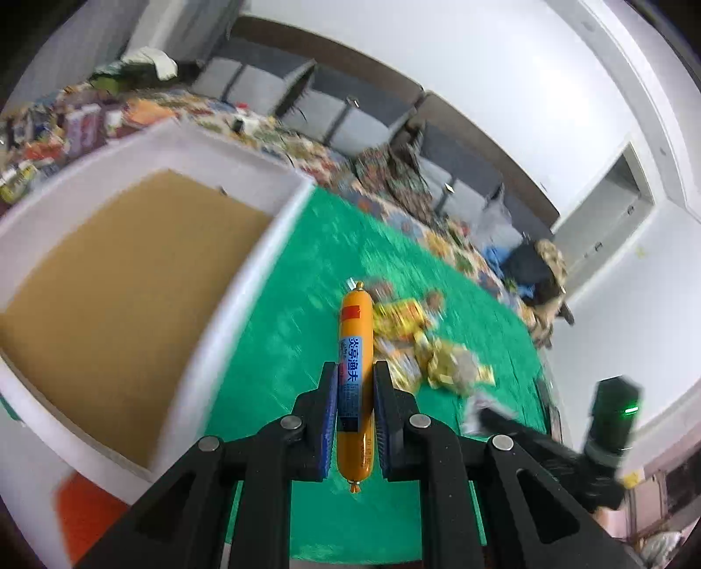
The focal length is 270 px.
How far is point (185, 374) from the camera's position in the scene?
0.234m

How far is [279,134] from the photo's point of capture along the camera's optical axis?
101.0 cm

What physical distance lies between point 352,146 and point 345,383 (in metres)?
1.343

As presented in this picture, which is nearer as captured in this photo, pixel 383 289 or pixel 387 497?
pixel 387 497

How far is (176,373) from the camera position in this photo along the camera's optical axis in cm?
22.9

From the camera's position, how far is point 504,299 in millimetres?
1163

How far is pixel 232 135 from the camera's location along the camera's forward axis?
0.810 meters

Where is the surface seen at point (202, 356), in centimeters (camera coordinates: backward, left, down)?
(-16.9, 10.8, 3.9)

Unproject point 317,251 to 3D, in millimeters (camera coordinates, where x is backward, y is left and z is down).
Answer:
(-484, 66, -90)

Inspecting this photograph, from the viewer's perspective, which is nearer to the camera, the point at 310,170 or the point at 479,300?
the point at 479,300

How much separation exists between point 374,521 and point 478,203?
1.557 meters

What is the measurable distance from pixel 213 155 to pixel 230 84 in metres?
1.092

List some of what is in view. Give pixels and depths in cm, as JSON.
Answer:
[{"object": "green cloth", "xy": [284, 316], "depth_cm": 35.5}, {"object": "white box", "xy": [246, 280], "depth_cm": 23.2}, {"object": "orange sausage stick", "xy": [355, 331], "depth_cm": 12.5}]

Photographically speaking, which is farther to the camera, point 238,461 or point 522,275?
point 522,275

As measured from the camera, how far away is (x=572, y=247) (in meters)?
2.081

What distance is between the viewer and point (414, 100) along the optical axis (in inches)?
46.05

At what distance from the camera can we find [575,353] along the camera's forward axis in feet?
6.184

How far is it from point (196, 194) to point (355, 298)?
0.439 m
